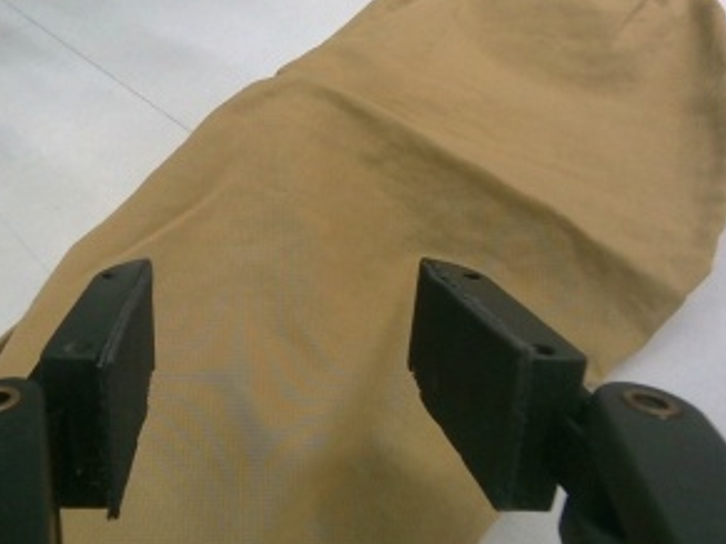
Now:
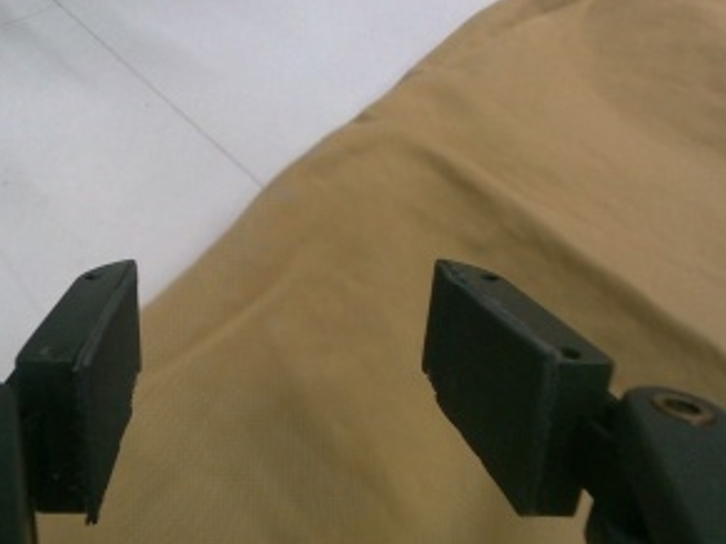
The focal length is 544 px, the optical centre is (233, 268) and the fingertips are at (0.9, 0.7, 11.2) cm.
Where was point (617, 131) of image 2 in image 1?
[494, 73]
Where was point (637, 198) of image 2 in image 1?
[508, 121]
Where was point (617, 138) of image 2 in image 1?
[493, 79]
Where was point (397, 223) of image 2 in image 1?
[306, 145]
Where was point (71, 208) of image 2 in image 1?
[51, 172]
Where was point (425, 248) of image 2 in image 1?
[332, 167]
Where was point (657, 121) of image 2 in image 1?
[528, 64]
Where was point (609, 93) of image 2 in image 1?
[488, 46]
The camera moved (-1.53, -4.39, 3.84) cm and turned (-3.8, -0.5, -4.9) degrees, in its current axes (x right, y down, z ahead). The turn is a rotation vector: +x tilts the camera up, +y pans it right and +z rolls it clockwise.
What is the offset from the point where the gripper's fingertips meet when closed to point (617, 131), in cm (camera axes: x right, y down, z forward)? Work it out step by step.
Same point in image 1: (494, 73)
Lens distortion: small
Without the rotation = (494, 73) rotated by (3.8, 0.5, 4.9) degrees = (524, 55)
Shift in x = 524 - 617 = -93 px
Pixels from centre = 524 - 233 = 291 px
Depth = (focal length * move right - pixels from centre * move ahead) / shift = (544 * (-1.53) - 291 * 3.84) / (-93) = (-832.32 - 1117.44) / (-93) = -1949.76 / (-93) = 21.0 cm
Right of the camera ~ 15.0 cm
Down from the camera ~ -5.4 cm
From the fingertips = (right, down, depth) - fingertips = (15.0, -5.4, 21.0) - (0.9, 0.7, 11.2) = (14.1, -6.1, 9.8) cm
Is that point where the fingertips would close? no
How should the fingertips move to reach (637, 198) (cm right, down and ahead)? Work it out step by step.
Same point in image 1: (508, 121)
Lens distortion: small
Without the rotation = (508, 121) rotated by (3.8, 0.5, 4.9) degrees = (533, 106)
Shift in x = 533 - 637 = -104 px
Pixels from centre = 533 - 233 = 300 px
Depth = (focal length * move right - pixels from centre * move ahead) / shift = (544 * (-1.53) - 300 * 3.84) / (-104) = (-832.32 - 1152) / (-104) = -1984.32 / (-104) = 19.1 cm
Right of the camera ~ 14.4 cm
Down from the camera ~ -2.5 cm
From the fingertips = (right, down, depth) - fingertips = (14.4, -2.5, 19.1) - (0.9, 0.7, 11.2) = (13.5, -3.2, 7.9) cm
Is that point where the fingertips would close? no
